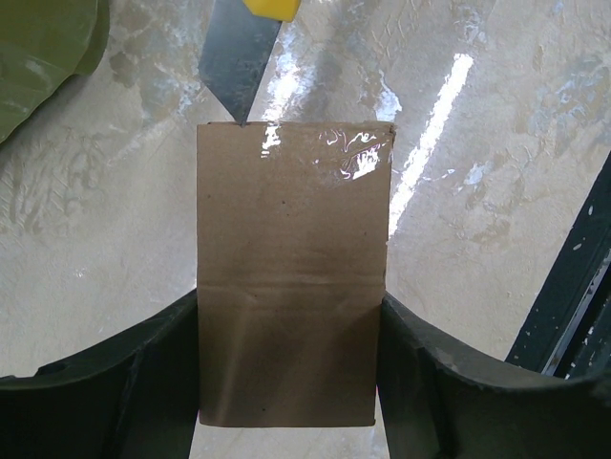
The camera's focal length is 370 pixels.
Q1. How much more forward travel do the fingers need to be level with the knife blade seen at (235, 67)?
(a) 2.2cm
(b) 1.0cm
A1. a

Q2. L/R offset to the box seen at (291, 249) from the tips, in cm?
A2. 0.2cm right

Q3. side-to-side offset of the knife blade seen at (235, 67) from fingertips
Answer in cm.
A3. 1.3cm left

